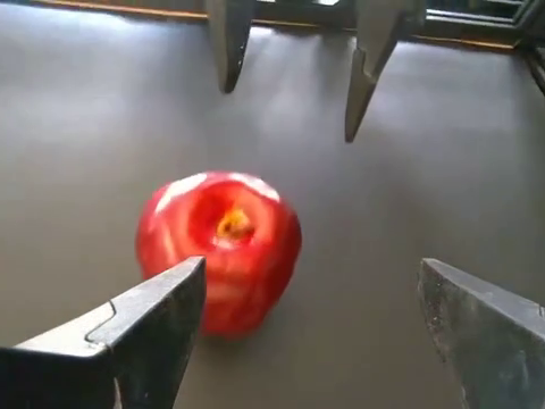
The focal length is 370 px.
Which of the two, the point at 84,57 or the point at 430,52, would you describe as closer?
the point at 84,57

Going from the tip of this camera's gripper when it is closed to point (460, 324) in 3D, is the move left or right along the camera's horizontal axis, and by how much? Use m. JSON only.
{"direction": "right", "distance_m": 0.030}

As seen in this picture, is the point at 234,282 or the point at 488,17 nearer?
the point at 234,282

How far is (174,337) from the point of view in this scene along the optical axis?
83mm

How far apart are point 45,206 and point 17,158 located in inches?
1.77

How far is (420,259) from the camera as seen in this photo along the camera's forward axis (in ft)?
0.812

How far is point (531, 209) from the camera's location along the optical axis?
284 mm

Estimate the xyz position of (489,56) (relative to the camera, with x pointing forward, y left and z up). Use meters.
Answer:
(0.388, -0.234, 0.160)

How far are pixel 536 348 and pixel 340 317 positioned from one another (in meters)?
0.165

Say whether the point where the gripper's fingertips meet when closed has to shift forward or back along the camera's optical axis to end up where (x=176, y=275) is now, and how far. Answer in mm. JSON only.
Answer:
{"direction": "back", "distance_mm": 19}

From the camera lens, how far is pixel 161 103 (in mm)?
289

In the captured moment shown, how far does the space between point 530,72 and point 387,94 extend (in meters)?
0.187

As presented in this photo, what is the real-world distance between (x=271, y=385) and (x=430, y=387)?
0.300 ft

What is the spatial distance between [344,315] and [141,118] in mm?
202

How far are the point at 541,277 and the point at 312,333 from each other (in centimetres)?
17.3

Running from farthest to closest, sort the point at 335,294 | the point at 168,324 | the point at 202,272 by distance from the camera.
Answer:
the point at 335,294 → the point at 202,272 → the point at 168,324

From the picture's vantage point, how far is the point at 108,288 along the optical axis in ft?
0.694

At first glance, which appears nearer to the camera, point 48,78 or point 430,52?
point 48,78

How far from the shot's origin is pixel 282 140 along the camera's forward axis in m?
0.286

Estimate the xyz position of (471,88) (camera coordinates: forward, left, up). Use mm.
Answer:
(354, -195, 114)

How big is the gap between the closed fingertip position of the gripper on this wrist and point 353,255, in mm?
140

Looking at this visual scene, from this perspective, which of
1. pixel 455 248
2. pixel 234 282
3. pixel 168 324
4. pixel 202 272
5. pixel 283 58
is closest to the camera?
pixel 168 324

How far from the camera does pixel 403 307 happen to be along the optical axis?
0.749 ft

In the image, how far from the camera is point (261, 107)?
302mm

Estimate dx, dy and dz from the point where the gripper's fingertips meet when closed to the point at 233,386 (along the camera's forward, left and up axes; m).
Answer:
(0.084, 0.034, -0.076)

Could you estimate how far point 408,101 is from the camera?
0.331 m

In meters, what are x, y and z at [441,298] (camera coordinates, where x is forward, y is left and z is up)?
(0.091, -0.043, -0.024)
